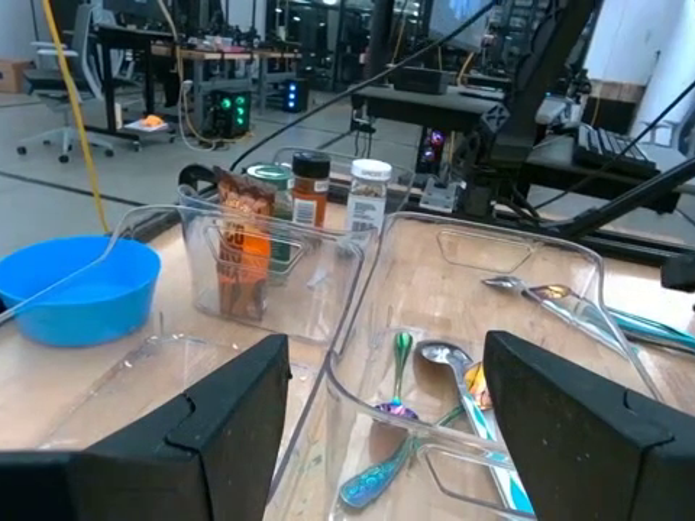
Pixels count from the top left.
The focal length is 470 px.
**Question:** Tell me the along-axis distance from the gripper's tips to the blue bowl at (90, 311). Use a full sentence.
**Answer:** For the fingertips to be even with the blue bowl at (90, 311), the arm must advance 20.8 cm.

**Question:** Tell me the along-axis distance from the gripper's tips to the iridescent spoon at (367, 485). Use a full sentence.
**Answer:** For the fingertips to be even with the iridescent spoon at (367, 485), the arm must advance 11.1 cm.

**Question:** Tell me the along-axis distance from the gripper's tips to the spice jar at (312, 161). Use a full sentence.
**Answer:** For the fingertips to be even with the spice jar at (312, 161), the arm must advance 42.5 cm.

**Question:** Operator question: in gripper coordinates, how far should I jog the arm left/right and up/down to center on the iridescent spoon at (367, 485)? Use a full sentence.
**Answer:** The sideways and vertical offset from the gripper's axis to the iridescent spoon at (367, 485) is 0.5 cm to the right and 15.3 cm down.

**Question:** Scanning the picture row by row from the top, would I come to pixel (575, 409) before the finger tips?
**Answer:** No.

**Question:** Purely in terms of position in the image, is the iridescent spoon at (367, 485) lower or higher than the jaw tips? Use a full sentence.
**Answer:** The iridescent spoon at (367, 485) is lower in the image.

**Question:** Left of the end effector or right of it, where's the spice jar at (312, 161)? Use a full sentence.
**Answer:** The spice jar at (312, 161) lies to the gripper's left.

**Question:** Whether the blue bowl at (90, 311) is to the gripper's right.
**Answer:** no

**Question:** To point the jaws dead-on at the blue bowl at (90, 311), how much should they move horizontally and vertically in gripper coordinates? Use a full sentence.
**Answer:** To center the blue bowl at (90, 311) on the tool axis, the gripper moves 19.1 cm to the left and 9.1 cm down.

